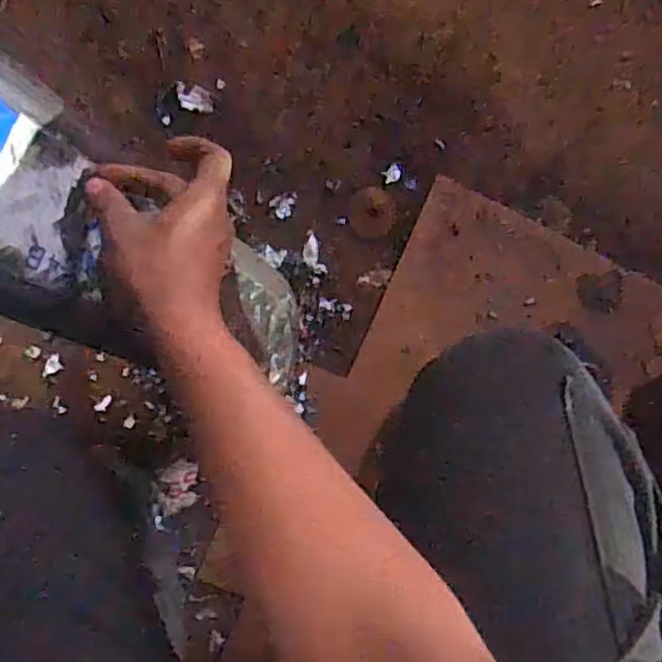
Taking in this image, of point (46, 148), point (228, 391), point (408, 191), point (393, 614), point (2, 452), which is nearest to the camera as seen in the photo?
point (393, 614)

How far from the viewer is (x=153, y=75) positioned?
0.833m

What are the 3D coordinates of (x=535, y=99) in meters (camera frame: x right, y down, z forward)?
(0.281, -0.317, 0.921)

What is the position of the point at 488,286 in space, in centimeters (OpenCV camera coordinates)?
(21.5, -6.0, 91.5)

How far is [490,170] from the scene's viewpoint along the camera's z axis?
902 millimetres

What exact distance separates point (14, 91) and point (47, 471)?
537 millimetres

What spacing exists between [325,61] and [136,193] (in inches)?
20.12

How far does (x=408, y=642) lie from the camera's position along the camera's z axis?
307 millimetres

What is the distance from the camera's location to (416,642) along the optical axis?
0.306 m

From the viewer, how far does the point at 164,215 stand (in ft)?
1.394

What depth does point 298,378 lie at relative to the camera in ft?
2.842

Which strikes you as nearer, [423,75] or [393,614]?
[393,614]

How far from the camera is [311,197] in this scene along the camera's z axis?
2.873ft

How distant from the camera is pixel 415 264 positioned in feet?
2.993

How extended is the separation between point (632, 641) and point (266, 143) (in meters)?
0.695

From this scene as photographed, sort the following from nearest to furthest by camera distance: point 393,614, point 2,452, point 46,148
point 393,614
point 46,148
point 2,452

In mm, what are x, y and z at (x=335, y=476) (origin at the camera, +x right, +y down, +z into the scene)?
(2, 79, 367)

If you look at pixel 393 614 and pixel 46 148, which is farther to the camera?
pixel 46 148

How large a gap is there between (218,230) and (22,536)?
56.1cm

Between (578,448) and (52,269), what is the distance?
372mm

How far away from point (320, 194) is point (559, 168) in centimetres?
33.0

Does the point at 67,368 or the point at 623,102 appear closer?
the point at 67,368

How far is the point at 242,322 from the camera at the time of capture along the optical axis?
0.701 m
